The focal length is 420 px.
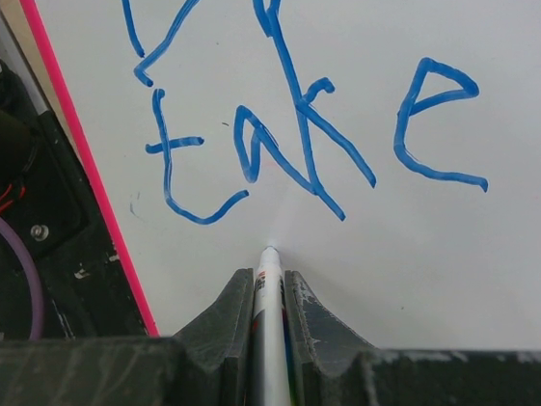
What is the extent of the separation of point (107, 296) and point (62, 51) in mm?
200

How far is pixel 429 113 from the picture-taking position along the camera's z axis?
145 mm

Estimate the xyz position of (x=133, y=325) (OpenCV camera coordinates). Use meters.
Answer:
(-0.098, 0.087, 0.298)

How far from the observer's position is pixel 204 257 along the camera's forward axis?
19.6 cm

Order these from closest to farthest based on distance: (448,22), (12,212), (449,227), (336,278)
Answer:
(448,22) → (449,227) → (336,278) → (12,212)

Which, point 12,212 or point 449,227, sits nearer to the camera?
point 449,227

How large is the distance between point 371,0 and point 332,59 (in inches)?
0.85

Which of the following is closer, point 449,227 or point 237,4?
point 237,4

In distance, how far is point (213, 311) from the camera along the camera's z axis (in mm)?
102

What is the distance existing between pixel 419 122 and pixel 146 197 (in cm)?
11.8

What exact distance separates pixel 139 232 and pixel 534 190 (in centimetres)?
16.5

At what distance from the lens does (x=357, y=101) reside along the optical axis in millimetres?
148

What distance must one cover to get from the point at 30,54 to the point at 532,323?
0.48 metres

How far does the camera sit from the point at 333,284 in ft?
0.61

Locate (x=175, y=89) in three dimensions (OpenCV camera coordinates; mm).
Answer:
(-36, -43, 160)

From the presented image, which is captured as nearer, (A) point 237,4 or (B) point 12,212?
(A) point 237,4

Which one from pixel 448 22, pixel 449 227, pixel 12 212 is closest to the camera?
pixel 448 22

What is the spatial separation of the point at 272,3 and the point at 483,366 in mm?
133

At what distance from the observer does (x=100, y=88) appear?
16.6 cm

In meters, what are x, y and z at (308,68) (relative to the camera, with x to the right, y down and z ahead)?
(0.013, -0.047, 0.147)

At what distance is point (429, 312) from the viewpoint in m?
0.18

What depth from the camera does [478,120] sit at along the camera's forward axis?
142mm

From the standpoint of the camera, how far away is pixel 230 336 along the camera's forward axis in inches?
3.37
